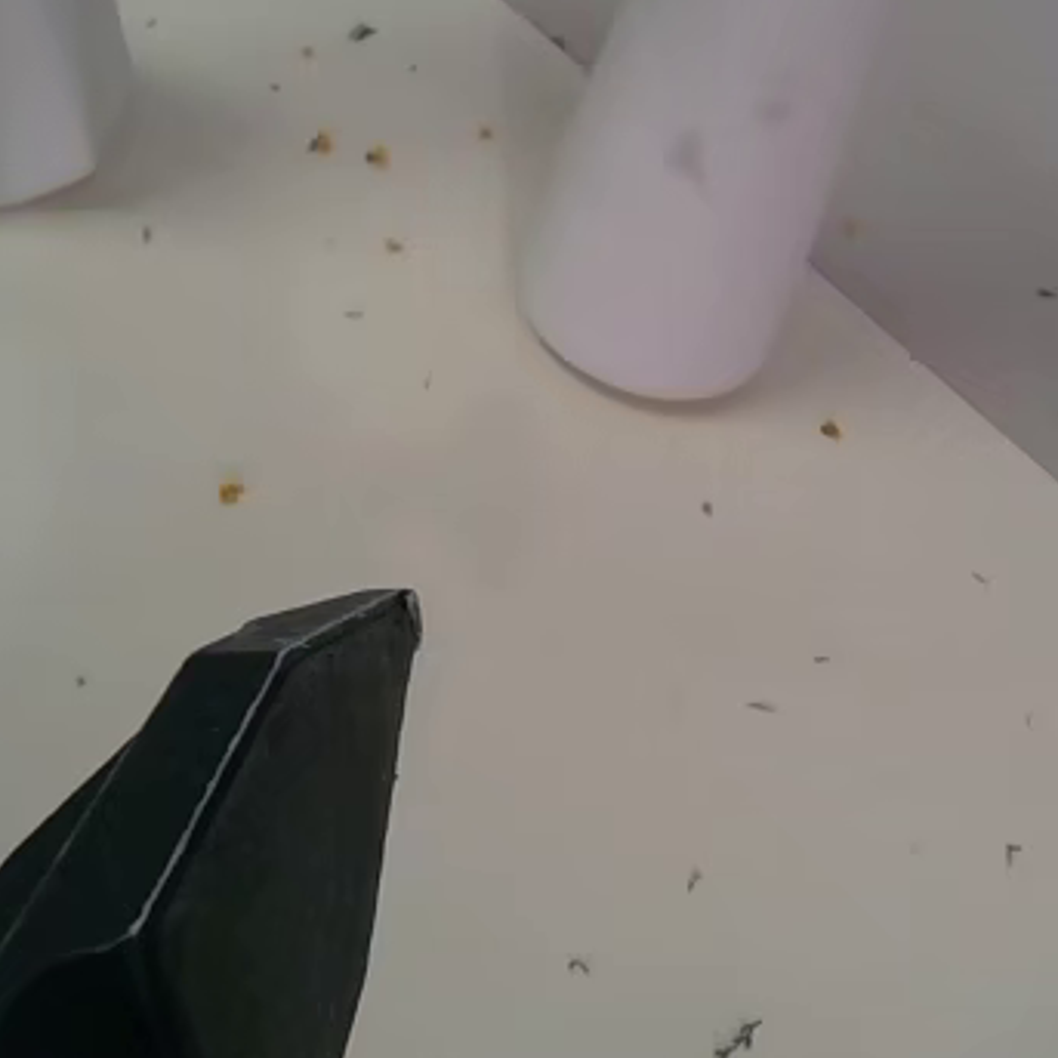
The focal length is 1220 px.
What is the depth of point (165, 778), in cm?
6.7
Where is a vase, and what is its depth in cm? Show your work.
Location: (701, 146)
Edge pixels: (594, 71), (833, 170)
Size in pixels = √((833 − 594)² + (170 − 71)²) = 259 px
Actual size ≈ 6.6 cm
Distance from the camera = focal length × actual size ÷ size in pixels = 1220 × 6.6 ÷ 259 = 31.1 cm
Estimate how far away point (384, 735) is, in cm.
9.7
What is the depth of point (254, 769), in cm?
6.9
